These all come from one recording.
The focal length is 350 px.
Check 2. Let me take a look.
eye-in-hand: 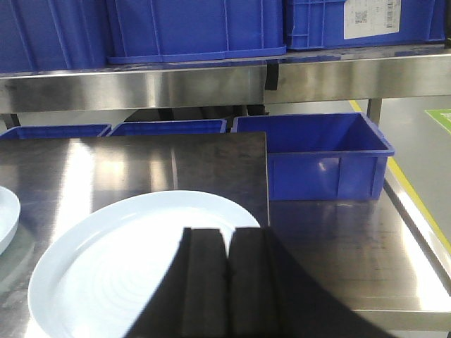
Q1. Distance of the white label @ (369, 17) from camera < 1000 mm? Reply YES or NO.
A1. YES

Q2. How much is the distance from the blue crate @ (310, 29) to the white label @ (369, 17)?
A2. about 108 mm

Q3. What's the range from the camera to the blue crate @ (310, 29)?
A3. about 669 mm

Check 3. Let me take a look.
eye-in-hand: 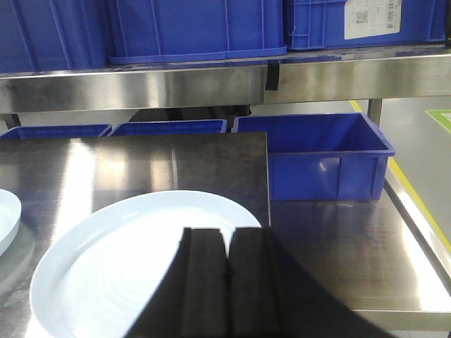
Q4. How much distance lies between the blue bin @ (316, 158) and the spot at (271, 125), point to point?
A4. about 274 mm

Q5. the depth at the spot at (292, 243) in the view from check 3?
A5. about 998 mm

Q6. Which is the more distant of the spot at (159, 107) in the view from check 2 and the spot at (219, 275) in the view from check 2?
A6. the spot at (159, 107) in the view from check 2

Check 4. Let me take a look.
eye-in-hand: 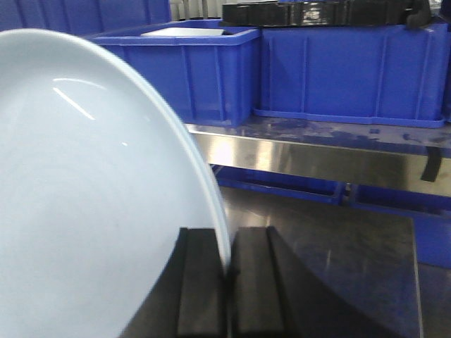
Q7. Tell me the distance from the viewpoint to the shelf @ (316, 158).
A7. about 549 mm

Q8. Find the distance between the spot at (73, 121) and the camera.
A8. about 155 mm

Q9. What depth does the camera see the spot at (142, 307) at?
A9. about 78 mm

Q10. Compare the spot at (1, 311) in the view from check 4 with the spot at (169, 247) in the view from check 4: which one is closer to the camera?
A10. the spot at (169, 247) in the view from check 4

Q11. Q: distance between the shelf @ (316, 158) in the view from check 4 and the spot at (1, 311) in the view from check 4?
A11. about 460 mm

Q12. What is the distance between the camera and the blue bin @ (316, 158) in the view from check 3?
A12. about 1023 mm

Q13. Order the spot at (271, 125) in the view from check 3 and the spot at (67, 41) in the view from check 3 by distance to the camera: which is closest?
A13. the spot at (67, 41) in the view from check 3

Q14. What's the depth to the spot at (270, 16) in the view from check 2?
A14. about 656 mm

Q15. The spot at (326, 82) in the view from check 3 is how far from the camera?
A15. about 516 mm

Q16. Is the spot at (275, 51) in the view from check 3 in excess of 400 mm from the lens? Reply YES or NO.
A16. YES

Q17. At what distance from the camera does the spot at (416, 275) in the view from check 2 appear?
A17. about 845 mm

